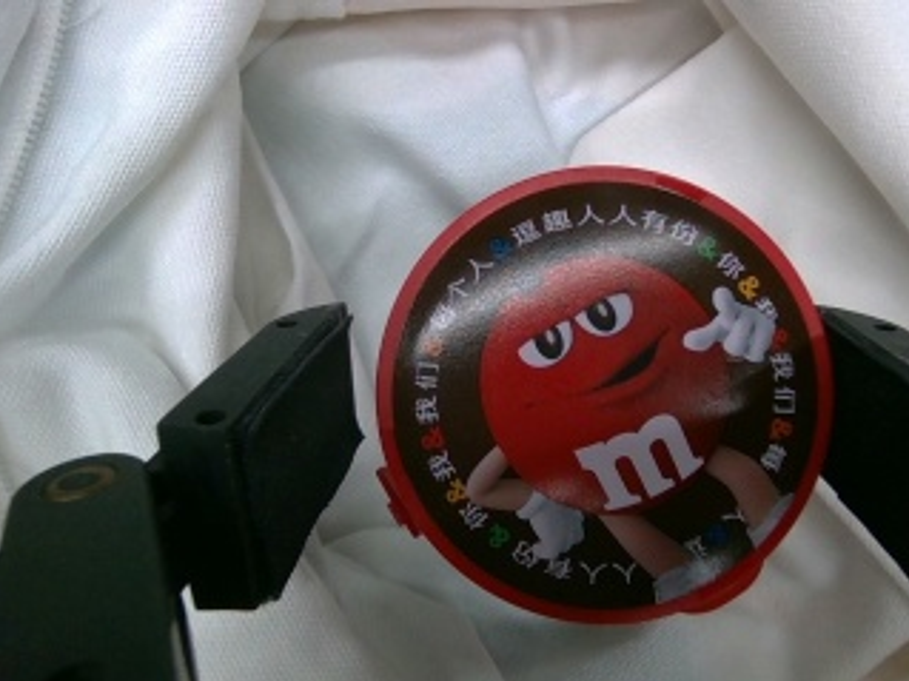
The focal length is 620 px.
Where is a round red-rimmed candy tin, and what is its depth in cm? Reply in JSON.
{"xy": [605, 363], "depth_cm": 7.7}
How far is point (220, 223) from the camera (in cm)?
12.6
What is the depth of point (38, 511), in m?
0.061
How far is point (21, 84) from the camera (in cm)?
10.6
